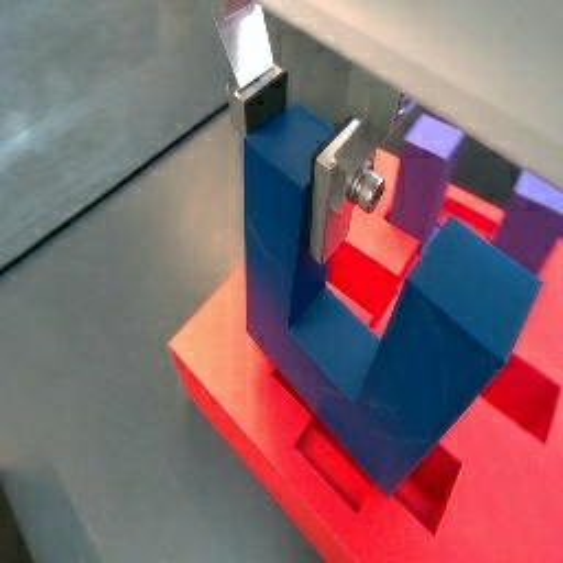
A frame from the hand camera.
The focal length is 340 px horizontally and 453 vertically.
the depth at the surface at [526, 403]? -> 0.216 m.
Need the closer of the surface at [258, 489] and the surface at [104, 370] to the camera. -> The surface at [258, 489].
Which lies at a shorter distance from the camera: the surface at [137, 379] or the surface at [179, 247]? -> The surface at [137, 379].
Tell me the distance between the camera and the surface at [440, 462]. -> 0.189 m.
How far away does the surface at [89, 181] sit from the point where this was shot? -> 0.378 m.
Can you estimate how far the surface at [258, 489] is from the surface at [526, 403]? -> 0.177 m.
